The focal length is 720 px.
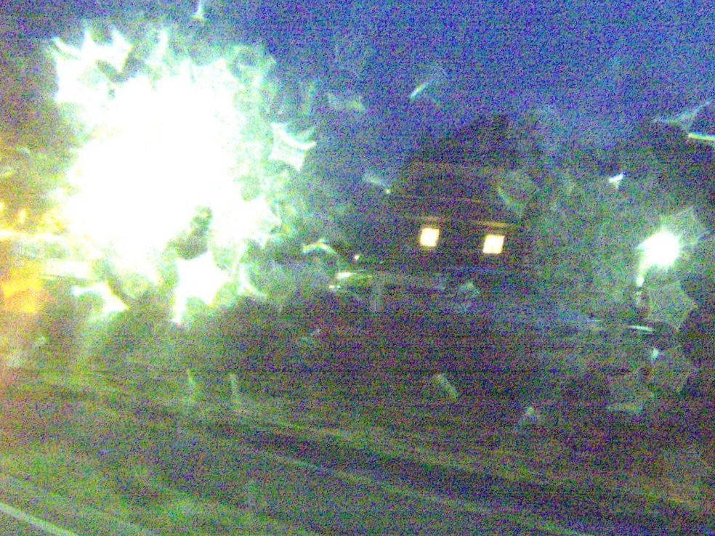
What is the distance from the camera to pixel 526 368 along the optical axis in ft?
39.0

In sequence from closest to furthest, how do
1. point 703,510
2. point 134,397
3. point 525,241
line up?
point 703,510
point 134,397
point 525,241

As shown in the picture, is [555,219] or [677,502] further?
[555,219]

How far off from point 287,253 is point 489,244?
24.8m

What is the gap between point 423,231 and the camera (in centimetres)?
4128

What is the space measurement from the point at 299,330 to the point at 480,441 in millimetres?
3921

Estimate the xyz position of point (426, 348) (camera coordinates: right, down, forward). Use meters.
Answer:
(1.22, 1.37, 12.53)

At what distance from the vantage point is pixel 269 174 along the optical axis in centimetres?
1673

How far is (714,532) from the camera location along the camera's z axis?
9121 millimetres

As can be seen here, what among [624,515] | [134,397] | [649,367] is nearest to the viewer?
[624,515]

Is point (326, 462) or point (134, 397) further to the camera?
point (134, 397)

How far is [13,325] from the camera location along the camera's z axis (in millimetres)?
12604

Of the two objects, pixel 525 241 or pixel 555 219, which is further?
pixel 555 219

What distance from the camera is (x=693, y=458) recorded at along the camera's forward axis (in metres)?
10.7

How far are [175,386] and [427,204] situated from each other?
2789 centimetres

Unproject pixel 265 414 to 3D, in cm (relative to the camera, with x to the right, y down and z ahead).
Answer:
(-169, 261, 1321)

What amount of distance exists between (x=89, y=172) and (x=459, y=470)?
36876 mm

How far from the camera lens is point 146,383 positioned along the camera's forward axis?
14203 millimetres

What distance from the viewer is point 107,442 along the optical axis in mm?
8181

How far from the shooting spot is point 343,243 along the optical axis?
18035 millimetres

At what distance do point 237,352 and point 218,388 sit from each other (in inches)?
28.8

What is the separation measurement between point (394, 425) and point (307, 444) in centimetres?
163

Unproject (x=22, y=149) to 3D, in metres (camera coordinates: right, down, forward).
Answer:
(-5.52, -1.85, 12.63)
